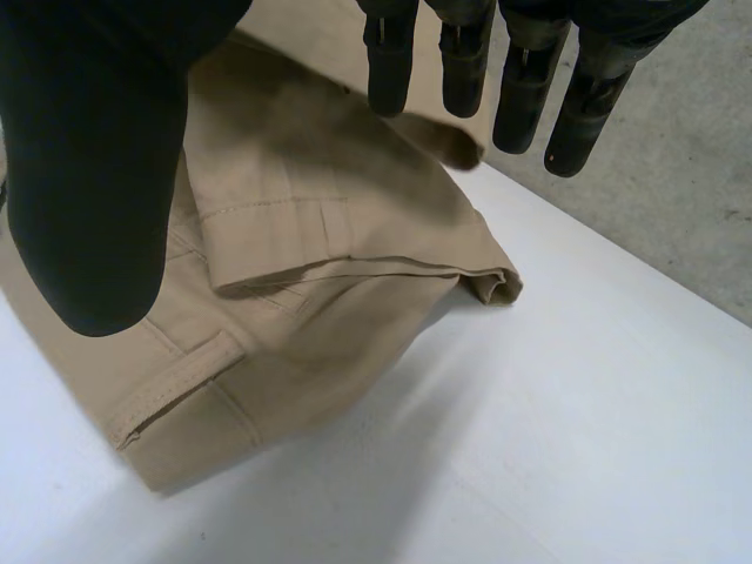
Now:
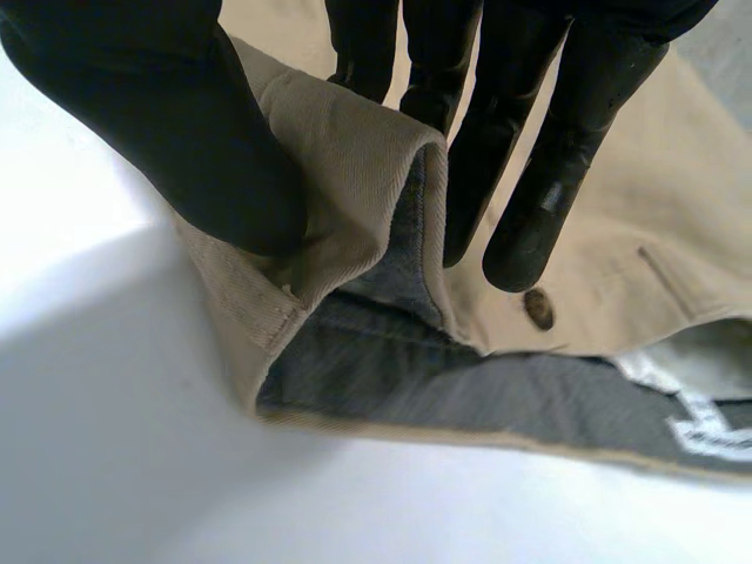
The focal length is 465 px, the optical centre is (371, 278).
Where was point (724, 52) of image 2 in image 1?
[655, 141]
